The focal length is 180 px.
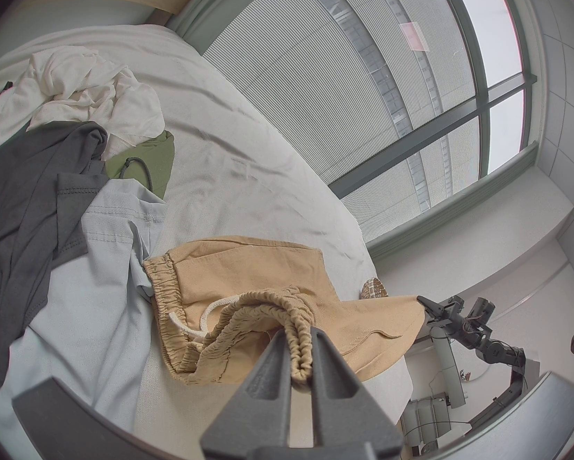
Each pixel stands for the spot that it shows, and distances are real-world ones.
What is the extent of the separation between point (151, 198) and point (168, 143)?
0.380ft

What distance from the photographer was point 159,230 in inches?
8.03

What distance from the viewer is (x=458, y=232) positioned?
58.92 inches

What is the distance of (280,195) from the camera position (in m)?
0.539

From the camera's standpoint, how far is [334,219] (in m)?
0.943

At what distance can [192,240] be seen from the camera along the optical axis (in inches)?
9.71

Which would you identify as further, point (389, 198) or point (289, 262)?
point (389, 198)

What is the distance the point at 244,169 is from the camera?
45.2 centimetres

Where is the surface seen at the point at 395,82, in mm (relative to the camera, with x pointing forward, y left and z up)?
(869, -703, 995)

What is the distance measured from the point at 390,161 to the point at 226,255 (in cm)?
142.0

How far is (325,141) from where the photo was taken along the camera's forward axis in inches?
47.19

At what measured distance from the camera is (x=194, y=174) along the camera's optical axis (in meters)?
0.306

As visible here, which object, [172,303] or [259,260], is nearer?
[172,303]

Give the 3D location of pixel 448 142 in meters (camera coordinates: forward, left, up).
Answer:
(1.075, -1.331, 0.748)

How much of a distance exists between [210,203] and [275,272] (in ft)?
0.586

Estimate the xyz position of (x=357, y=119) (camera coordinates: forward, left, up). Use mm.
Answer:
(1083, -479, 771)

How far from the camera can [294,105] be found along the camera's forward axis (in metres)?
1.003

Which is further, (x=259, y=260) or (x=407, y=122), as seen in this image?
(x=407, y=122)

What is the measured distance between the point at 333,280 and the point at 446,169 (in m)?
1.659

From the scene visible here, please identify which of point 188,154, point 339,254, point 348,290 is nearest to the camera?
point 188,154

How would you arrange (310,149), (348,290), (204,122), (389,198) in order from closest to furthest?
(204,122), (348,290), (310,149), (389,198)

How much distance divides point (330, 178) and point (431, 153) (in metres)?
0.898

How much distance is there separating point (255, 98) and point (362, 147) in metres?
0.844
